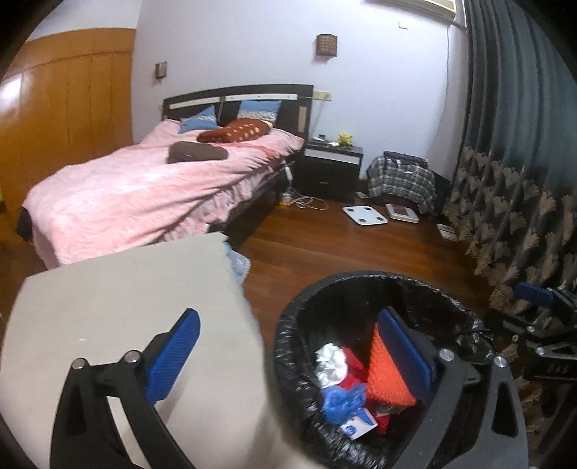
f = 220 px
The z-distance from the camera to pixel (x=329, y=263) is 47.0 inches.
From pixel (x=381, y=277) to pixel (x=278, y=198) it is 56.0 inches.
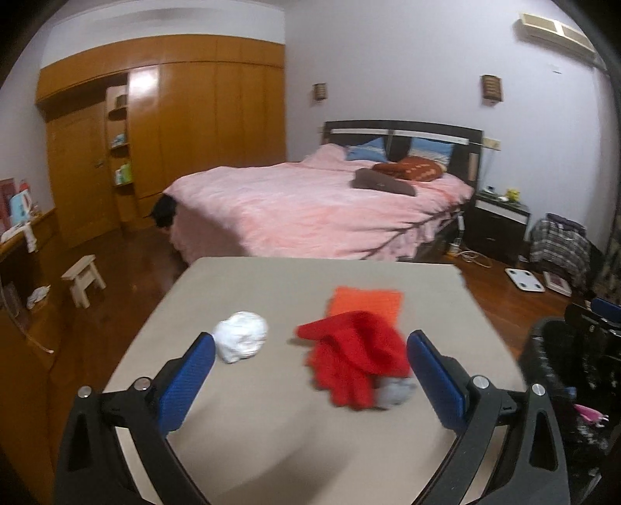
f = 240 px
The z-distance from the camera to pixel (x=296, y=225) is 26.7 inches.
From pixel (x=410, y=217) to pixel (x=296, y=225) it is 22.4 inches.
